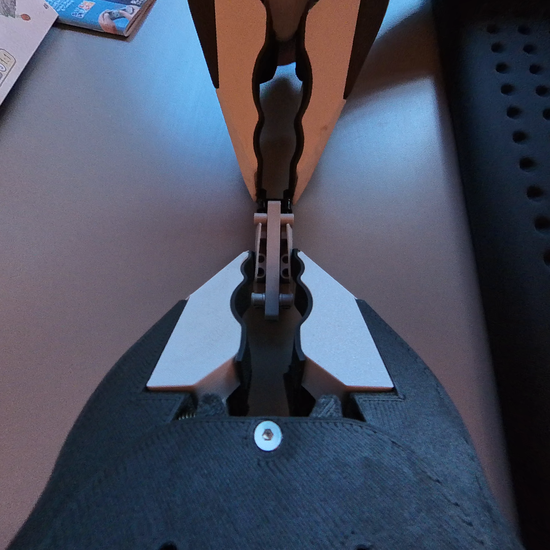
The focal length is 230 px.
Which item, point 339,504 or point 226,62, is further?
point 226,62

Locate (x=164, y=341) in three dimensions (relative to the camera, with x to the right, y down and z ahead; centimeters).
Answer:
(-3.7, 2.2, 7.7)

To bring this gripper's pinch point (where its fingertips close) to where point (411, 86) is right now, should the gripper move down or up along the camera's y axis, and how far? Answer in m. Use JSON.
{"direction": "up", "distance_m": 0.145}

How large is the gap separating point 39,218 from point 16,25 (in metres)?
0.180

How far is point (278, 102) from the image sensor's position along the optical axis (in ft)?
0.631

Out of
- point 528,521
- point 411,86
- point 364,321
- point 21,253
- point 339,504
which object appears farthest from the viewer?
point 411,86

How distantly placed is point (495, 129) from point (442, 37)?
11.7 centimetres

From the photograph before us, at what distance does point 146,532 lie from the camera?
0.038 m

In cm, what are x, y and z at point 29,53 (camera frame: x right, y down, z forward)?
(-21.4, -19.3, 20.1)

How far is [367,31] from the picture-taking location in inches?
4.41

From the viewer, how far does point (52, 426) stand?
12.8cm

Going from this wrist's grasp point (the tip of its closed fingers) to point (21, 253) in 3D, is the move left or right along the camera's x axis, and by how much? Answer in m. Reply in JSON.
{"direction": "left", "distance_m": 0.173}

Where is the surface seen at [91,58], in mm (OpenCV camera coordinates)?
(-166, -196, 209)

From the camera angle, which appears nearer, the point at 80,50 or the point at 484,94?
the point at 484,94

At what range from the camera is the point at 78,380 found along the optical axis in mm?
135

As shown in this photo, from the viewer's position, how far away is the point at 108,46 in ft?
0.699

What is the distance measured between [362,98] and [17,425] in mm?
322

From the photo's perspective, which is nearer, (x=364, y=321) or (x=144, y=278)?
(x=364, y=321)

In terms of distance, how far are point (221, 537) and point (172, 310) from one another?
0.220ft

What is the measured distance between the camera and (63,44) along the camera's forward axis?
8.44 inches

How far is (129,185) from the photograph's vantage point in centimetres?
17.2

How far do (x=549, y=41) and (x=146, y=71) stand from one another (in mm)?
324

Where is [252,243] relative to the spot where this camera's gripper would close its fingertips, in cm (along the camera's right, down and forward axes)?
(-1.5, -0.7, 0.5)

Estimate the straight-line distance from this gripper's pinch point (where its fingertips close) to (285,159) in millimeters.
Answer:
78

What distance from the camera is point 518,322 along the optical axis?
0.414 ft

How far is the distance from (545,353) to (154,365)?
0.181 m

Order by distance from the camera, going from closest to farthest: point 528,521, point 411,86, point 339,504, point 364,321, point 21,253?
point 339,504
point 364,321
point 528,521
point 21,253
point 411,86
